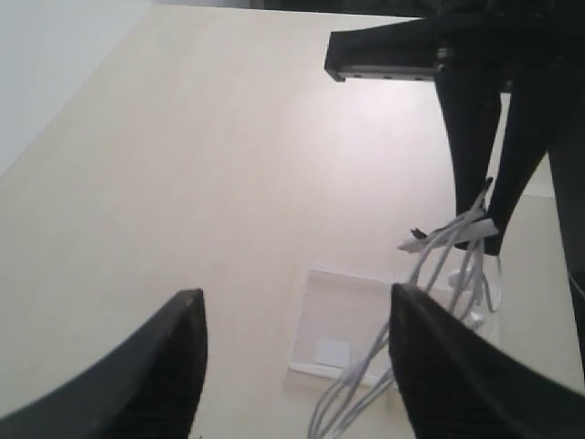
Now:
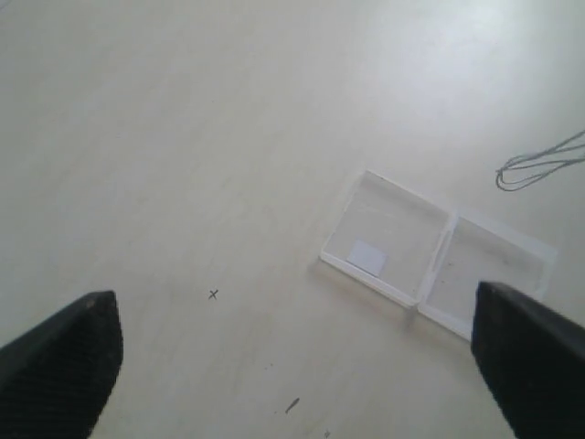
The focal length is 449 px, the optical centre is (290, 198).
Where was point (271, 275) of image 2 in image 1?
[249, 402]
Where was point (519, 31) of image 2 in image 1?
[403, 107]
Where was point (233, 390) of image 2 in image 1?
out of view
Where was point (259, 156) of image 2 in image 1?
[210, 290]
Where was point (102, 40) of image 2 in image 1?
[47, 233]
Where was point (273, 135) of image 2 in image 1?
[218, 266]
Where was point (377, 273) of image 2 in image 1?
[346, 364]
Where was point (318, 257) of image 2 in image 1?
[288, 368]
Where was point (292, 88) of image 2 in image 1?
[225, 218]
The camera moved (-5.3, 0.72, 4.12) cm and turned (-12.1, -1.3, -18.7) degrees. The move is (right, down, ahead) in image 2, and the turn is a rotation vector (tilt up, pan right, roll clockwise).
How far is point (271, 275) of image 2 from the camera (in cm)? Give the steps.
Same point in image 1: (249, 402)
Lens distortion: small
Without the rotation = (249, 402) rotated by (12.1, 1.3, 18.7) degrees = (217, 277)
Shift in x = 217 - 271 = -54 px
Pixels from centre = 217 - 290 = -73 px
Depth = (focal length * move right - pixels from centre * move ahead) / shift = (449 * (-5.3) - (-73) * 4.12) / (-54) = (-2379.7 - (-300.76)) / (-54) = -2078.94 / (-54) = 38.5 cm
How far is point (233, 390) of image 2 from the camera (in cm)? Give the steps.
Same point in image 1: out of view, so can't triangulate
Depth ≈ 34.5 cm
